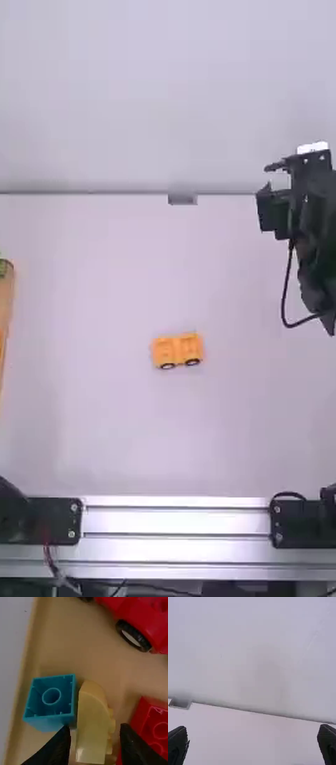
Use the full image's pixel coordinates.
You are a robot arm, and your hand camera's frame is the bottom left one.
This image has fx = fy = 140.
(1) Nearest to the fingers out of the red car at (151, 621) and the teal block at (51, 696)?
Solution: teal block
(2) The gripper must shift which way to line up with the red block at (162, 726), left or right?
Solution: right
